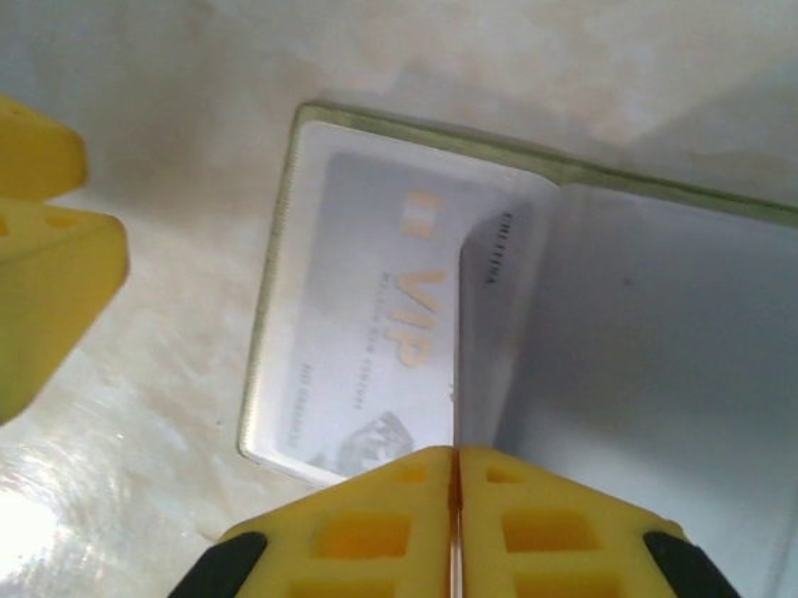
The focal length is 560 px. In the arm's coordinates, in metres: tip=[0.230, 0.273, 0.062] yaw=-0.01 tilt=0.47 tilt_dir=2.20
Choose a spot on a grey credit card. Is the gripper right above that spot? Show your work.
Grey credit card: at (355, 367)
Going straight down, the gripper lands at: (511, 391)
Offset right in the picture: about -0.043 m
Offset up in the picture: about 0.004 m
Picture right, in the arm's axes = (cos(yaw), sin(yaw)) = (cos(-0.01), sin(-0.01)) = (1.000, -0.010)
Picture up, in the arm's axes = (-sin(yaw), cos(yaw)) = (0.010, 1.000)
Move = offset right * picture right + offset up * picture up = -0.043 * (1.000, -0.010) + 0.004 * (0.010, 1.000) = (-0.043, 0.004) m
Goal = tip + move = (0.230, 0.273) + (-0.043, 0.004) = (0.187, 0.277) m
Length of the move = sqrt((-0.043)^2 + 0.004^2) = 0.043 m
Lined up (within 0.02 m)? 0.043 >= 0.02, so no
